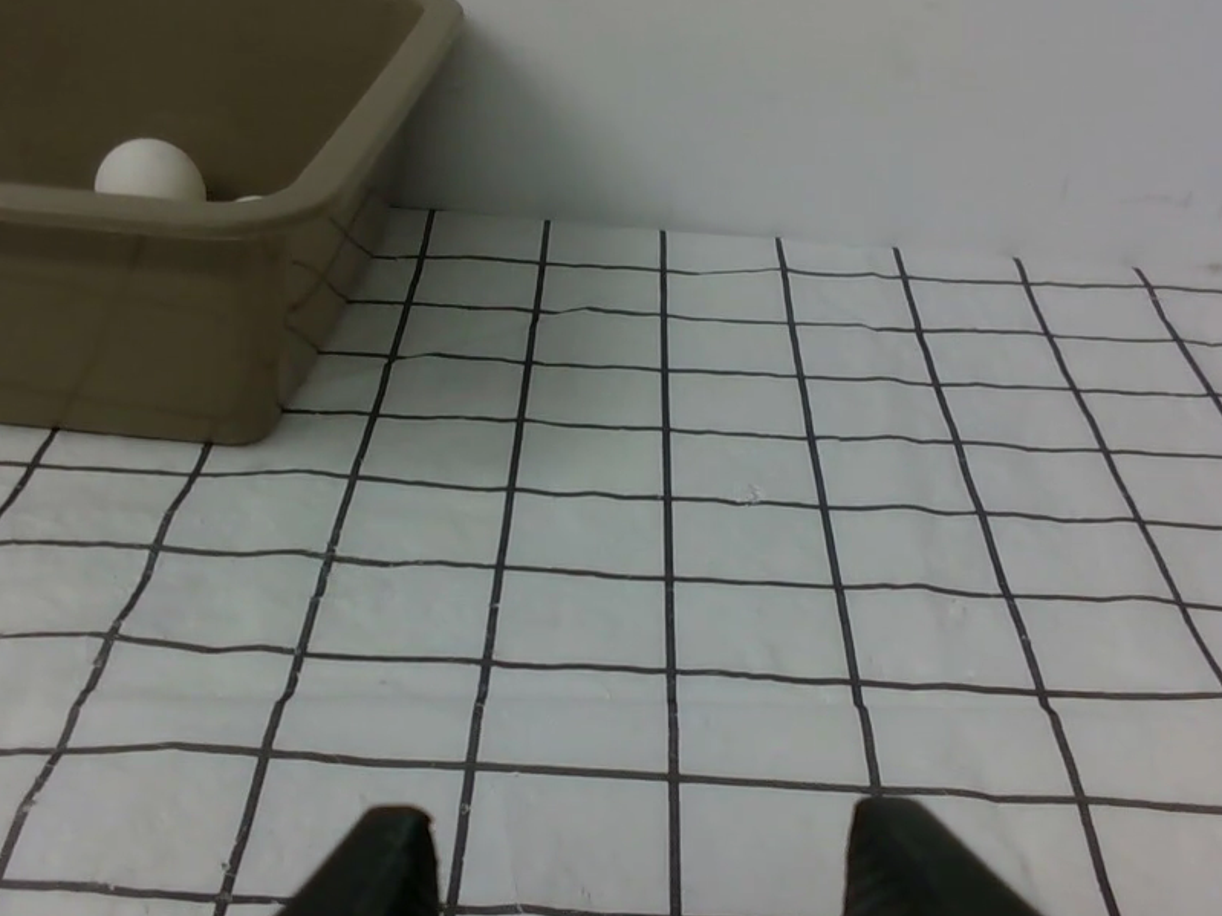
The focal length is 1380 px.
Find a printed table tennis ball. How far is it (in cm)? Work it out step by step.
Position in the image: (146, 165)
Endpoints: (101, 163), (197, 171)
Apparent size = sqrt((197 - 101)**2 + (171 - 163)**2) = 96 px
Actual size ~ 3.5 cm
Distance from the camera = focal length * actual size / apparent size = 1380 * 3.5 / 96 = 50.3 cm
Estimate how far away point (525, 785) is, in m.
0.328
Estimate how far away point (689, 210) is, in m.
0.585
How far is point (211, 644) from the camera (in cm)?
36.3
